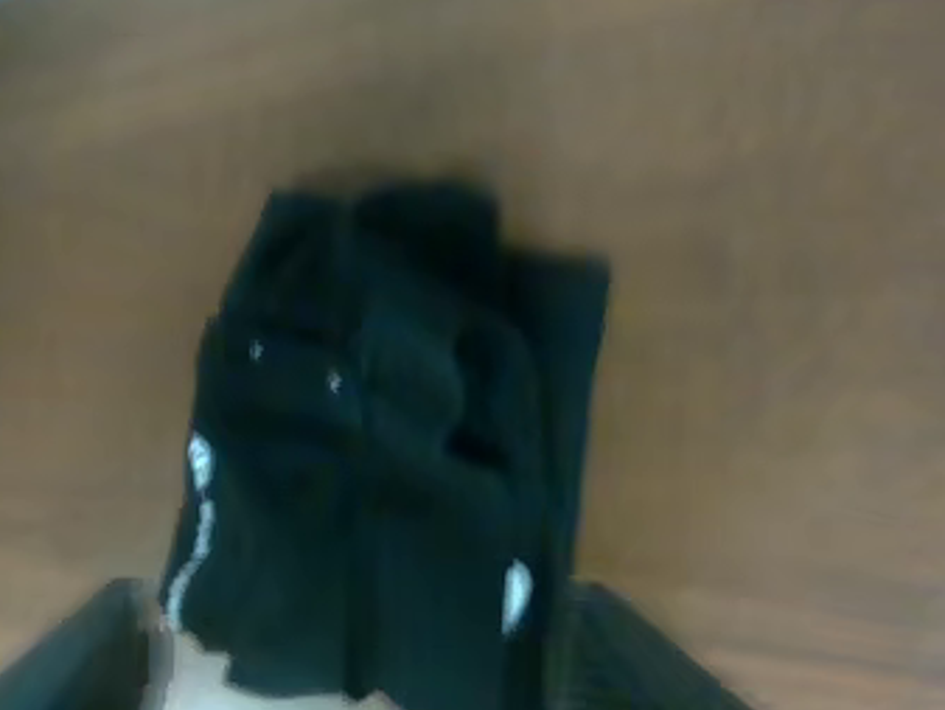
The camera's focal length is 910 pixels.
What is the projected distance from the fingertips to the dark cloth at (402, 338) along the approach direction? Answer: Approx. 250 millimeters
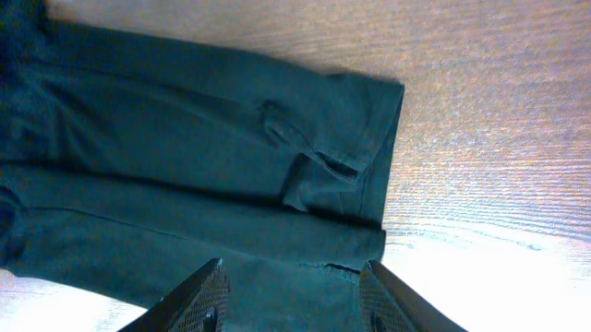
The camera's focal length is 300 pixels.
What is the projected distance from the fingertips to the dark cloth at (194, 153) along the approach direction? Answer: Approx. 208 millimeters
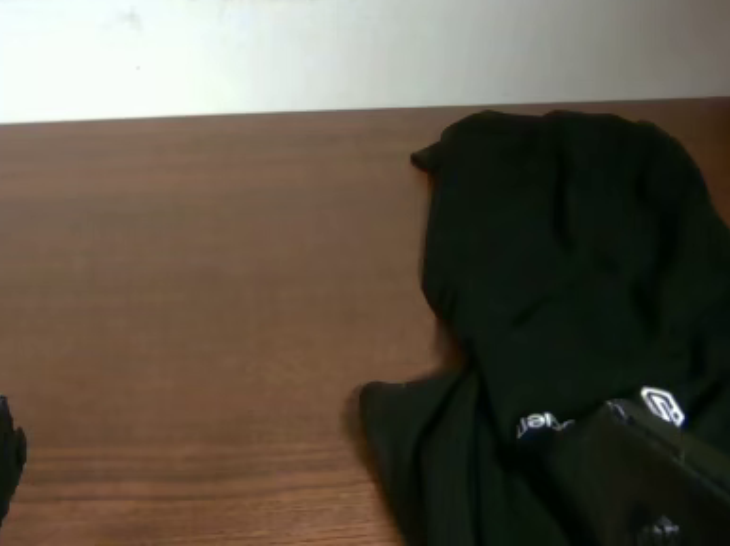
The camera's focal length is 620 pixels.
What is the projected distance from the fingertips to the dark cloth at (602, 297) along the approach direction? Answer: Approx. 228 millimeters
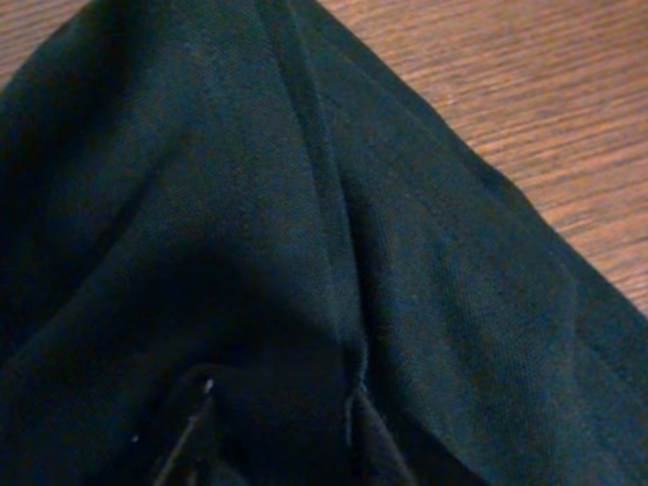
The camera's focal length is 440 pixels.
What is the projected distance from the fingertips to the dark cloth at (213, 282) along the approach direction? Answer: Approx. 21 millimeters
